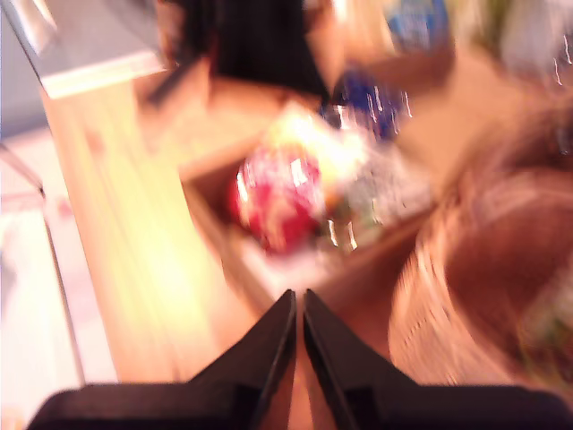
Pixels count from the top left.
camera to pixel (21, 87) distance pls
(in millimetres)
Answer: 1917
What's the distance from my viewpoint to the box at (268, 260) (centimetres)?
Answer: 44.6
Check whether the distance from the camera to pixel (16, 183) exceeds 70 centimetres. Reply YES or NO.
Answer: YES
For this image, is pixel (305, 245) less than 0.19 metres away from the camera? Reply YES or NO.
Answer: NO
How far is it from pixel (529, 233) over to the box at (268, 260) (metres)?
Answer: 0.252
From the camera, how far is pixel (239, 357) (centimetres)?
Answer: 8.8
